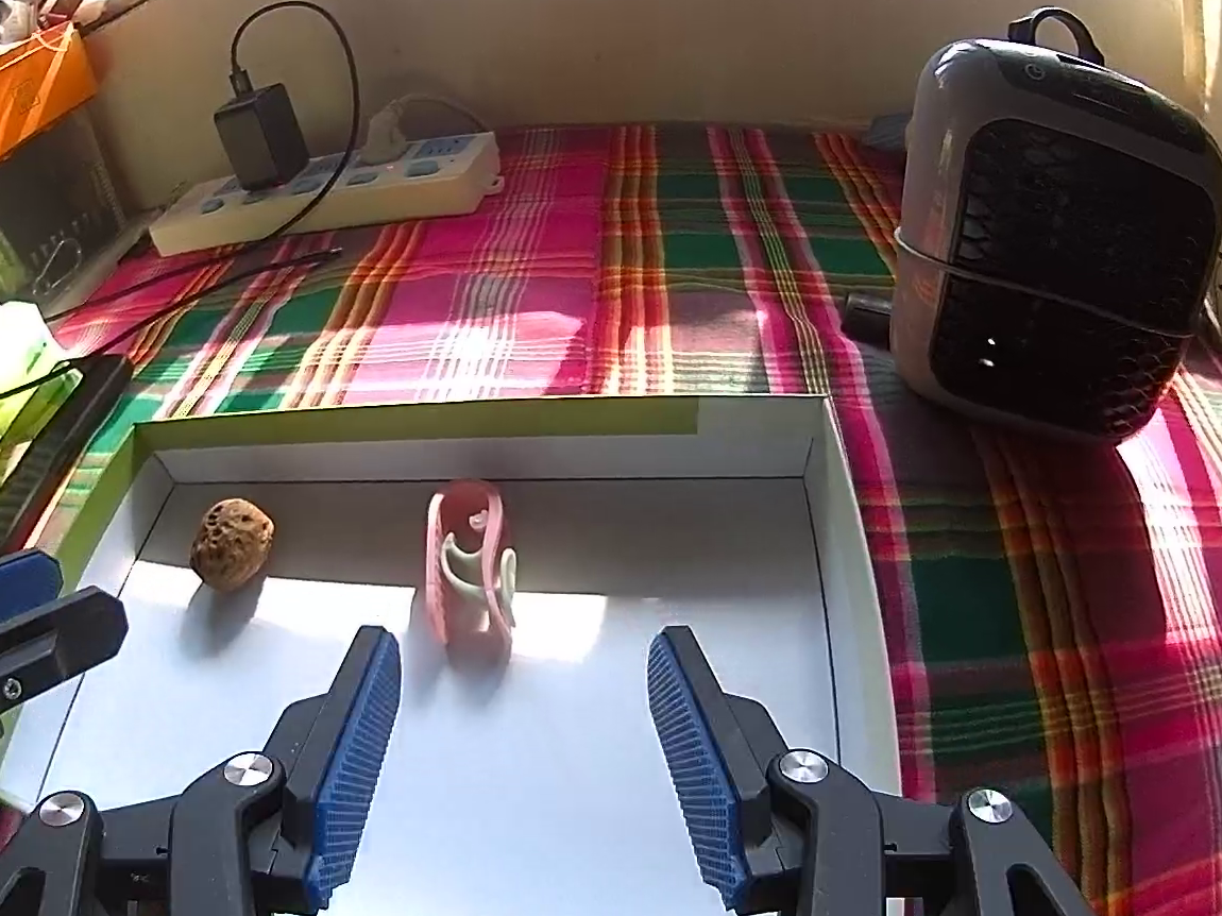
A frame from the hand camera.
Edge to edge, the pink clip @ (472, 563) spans 0.025 m.
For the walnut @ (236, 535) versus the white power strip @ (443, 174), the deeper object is the white power strip.
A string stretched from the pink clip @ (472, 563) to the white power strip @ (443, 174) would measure 0.257 m.
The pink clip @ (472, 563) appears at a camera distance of 0.178 m.
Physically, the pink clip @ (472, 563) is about 0.047 m in length.
